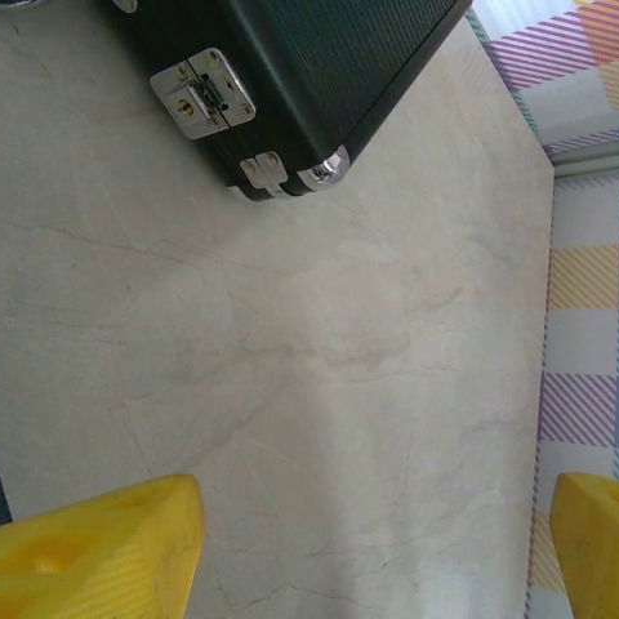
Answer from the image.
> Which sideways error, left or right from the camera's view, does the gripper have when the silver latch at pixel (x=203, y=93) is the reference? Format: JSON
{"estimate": "right"}
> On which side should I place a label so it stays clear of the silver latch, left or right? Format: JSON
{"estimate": "right"}
